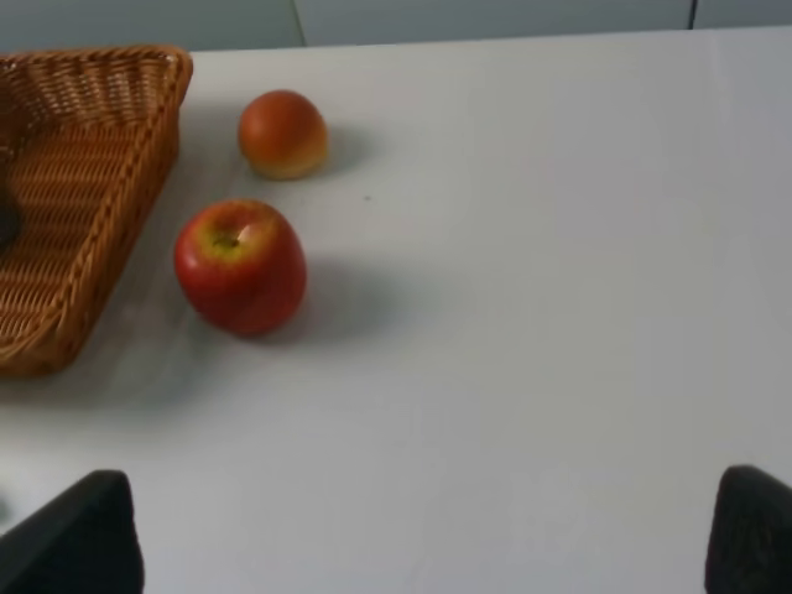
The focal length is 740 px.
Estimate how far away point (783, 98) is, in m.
0.556
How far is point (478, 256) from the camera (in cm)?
50.3
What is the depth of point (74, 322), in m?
0.455
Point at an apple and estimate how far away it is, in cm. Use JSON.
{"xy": [241, 265], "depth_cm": 43.6}
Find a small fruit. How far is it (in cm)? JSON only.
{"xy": [282, 135], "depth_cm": 54.8}
